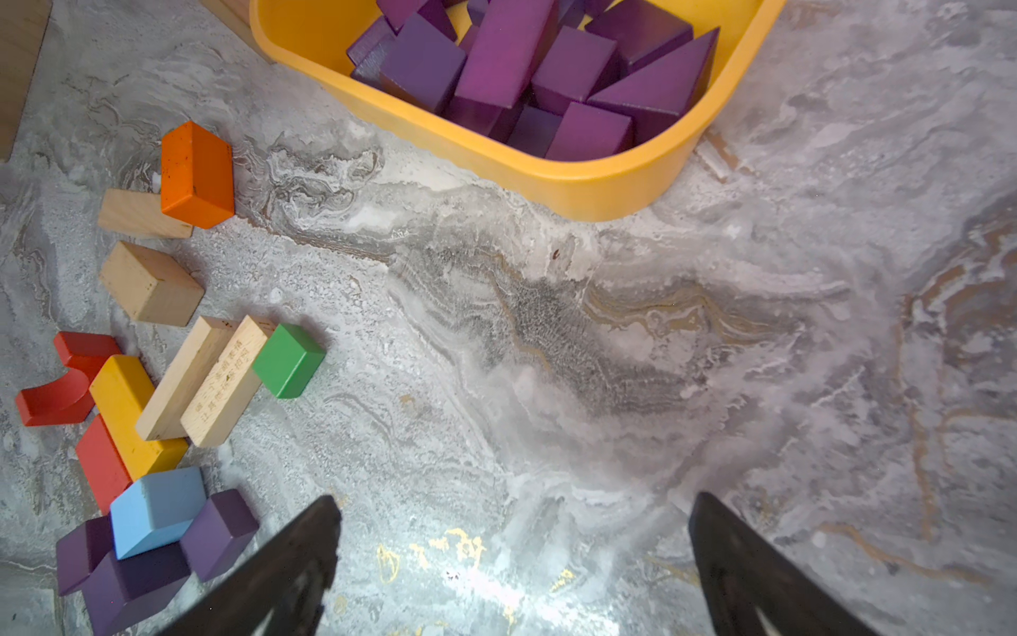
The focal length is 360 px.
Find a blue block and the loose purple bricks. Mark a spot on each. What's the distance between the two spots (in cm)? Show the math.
Blue block: pixel (157, 509), depth ≈ 19.8 cm
Loose purple bricks: pixel (220, 531), depth ≈ 19.6 cm
Gap in the image plane ≈ 3.8 cm
Depth gap = 19.8 - 19.6 = 0.2 cm
Distance = √(gap in the image plane² + depth gap²) = √(3.8² + 0.2²) = 3.8 cm
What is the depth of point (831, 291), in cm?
14.4
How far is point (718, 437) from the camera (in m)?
0.147
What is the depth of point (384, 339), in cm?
20.4
